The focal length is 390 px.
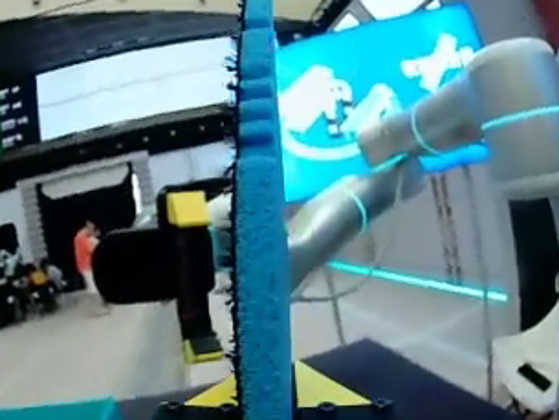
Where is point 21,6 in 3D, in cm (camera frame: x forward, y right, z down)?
(414.9, -375.5, -298.6)

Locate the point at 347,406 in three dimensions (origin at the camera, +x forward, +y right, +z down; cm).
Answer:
(8.1, 1.6, 4.6)

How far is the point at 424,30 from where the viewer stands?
1.366 m

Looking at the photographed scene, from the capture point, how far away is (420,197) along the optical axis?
3.978m

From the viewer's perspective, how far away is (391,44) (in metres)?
1.414

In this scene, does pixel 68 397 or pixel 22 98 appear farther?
pixel 22 98

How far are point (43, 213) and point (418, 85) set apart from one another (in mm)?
7062

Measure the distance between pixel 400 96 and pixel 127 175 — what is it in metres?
6.080

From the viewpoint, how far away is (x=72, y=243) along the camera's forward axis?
6534 millimetres

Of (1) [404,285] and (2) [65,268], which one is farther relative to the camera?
(2) [65,268]

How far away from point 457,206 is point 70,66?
653.6 cm

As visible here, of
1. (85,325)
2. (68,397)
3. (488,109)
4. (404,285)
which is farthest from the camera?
(85,325)

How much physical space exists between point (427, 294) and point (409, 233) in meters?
0.798

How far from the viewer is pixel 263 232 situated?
66mm

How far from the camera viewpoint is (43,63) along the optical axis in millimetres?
5755

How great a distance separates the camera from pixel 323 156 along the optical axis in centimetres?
154.4

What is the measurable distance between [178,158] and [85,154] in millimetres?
1764

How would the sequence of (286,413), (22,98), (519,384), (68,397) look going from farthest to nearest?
(22,98) > (68,397) > (519,384) > (286,413)

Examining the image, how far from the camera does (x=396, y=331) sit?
3.016 meters

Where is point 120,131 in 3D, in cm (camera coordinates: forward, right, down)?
(631.7, -279.4, -139.1)

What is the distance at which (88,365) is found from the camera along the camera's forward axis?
3460 millimetres

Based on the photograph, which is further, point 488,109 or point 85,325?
point 85,325

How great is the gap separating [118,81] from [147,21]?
4.045 feet
